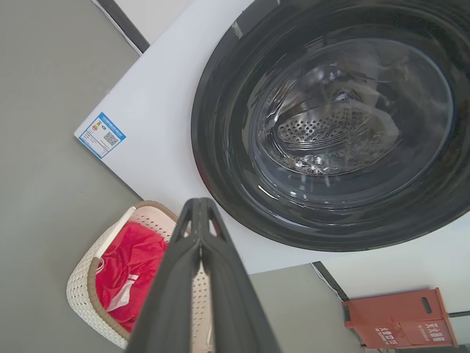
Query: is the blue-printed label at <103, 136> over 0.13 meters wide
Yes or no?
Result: no
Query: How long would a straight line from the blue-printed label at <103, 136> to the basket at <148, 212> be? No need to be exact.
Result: 20 centimeters
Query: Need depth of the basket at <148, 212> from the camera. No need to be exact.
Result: 52 centimeters
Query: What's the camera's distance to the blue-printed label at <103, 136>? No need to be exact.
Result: 54 centimeters
